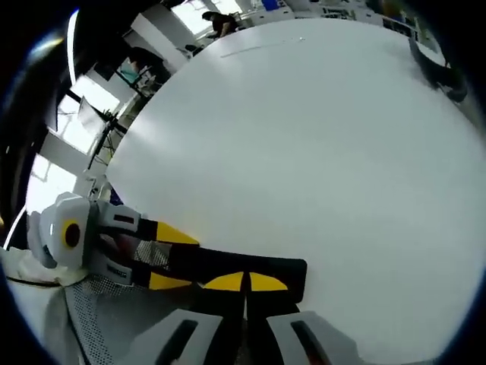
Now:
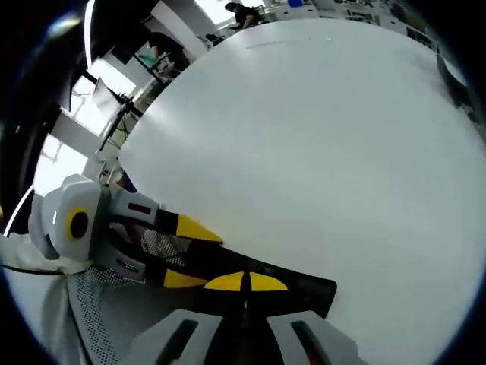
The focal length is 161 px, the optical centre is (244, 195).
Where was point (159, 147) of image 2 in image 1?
[144, 160]
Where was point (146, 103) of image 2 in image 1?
[130, 119]
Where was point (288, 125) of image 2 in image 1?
[265, 126]
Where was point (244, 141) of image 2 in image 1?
[223, 146]
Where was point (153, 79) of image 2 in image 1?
[135, 94]
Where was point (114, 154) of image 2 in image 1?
[102, 172]
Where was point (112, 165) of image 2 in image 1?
[100, 183]
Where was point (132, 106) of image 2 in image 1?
[116, 122]
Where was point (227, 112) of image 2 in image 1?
[206, 120]
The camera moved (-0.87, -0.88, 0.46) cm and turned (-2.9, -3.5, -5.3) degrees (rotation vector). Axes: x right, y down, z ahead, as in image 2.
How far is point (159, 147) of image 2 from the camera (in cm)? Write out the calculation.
Match in image 1: (144, 160)
Lens distortion: too large to triangulate
Depth: about 33.8 cm
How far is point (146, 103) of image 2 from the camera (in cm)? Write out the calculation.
Match in image 1: (130, 119)
Lens distortion: too large to triangulate
Depth: about 147.6 cm
